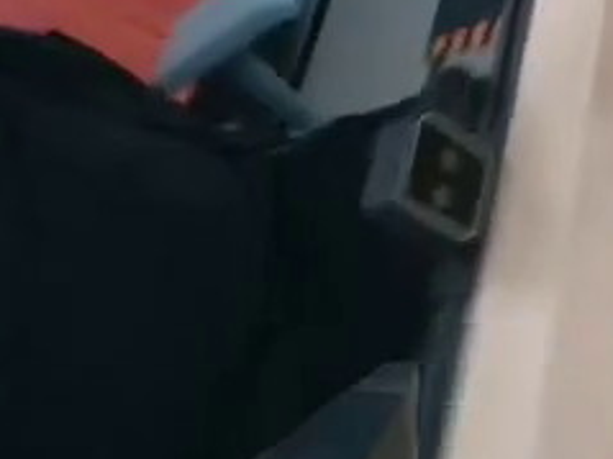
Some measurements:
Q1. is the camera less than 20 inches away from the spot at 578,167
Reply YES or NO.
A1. YES.

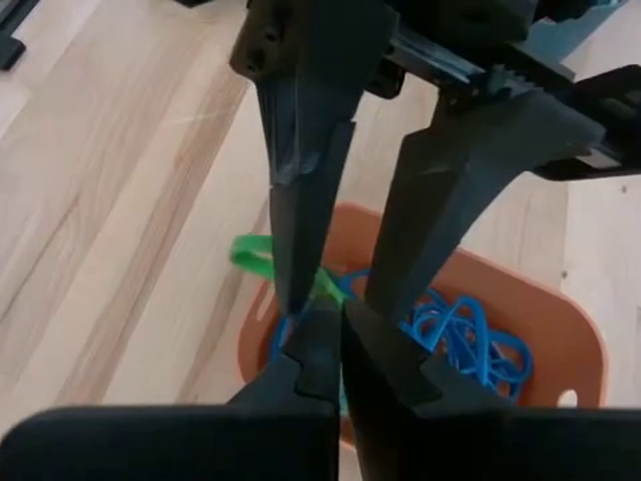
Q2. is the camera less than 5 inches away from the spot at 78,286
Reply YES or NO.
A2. NO.

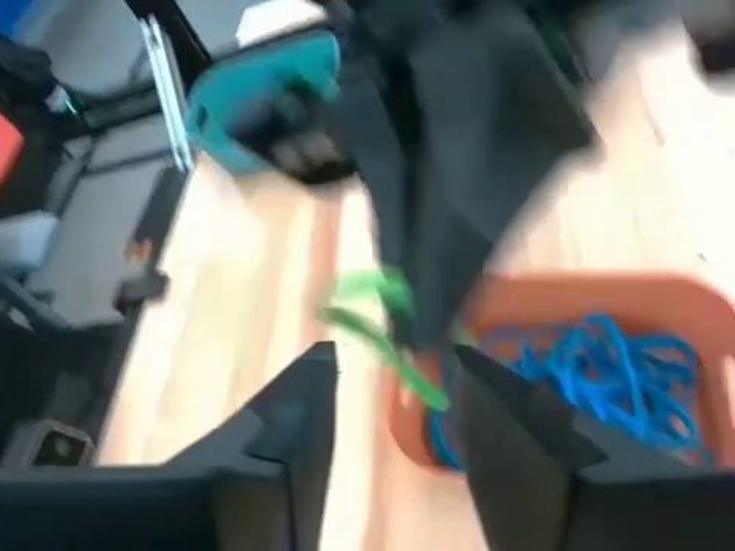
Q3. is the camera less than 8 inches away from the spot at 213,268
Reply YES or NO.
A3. NO.

